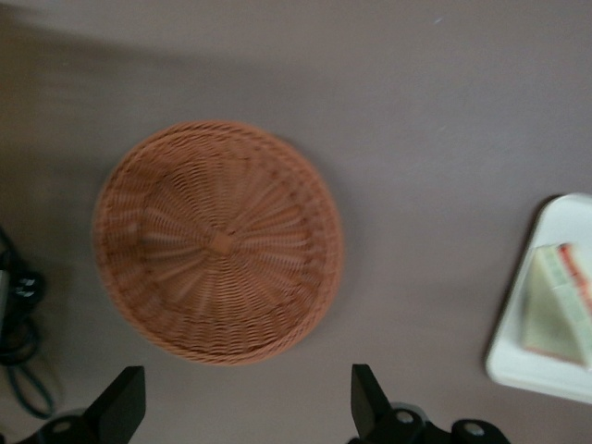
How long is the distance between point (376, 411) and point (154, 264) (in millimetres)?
419

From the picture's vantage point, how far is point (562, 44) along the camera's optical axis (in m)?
0.406

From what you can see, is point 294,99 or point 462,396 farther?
point 462,396

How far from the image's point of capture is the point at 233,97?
434mm

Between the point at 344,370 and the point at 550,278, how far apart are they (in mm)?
292

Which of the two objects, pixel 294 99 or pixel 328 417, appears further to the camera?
pixel 328 417

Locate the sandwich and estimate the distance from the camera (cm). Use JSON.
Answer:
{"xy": [558, 305], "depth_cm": 45.5}

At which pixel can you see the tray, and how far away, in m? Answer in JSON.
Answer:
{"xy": [542, 381], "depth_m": 0.482}

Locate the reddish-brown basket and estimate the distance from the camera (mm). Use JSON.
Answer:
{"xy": [216, 240], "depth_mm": 460}

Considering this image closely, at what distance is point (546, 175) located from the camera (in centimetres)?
43.4

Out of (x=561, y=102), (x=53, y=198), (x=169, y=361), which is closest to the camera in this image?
(x=561, y=102)

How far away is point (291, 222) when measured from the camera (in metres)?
0.449

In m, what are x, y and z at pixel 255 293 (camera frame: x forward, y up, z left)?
(0.470, -0.088, 0.056)

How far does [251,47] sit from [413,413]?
42.6cm

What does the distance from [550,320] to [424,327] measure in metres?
0.159

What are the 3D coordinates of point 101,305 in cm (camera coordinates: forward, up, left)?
(49.6, -11.0, 27.4)

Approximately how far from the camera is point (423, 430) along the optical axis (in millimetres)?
96

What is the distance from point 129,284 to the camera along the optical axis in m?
0.451

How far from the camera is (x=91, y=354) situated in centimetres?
51.2

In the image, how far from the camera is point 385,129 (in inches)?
17.06
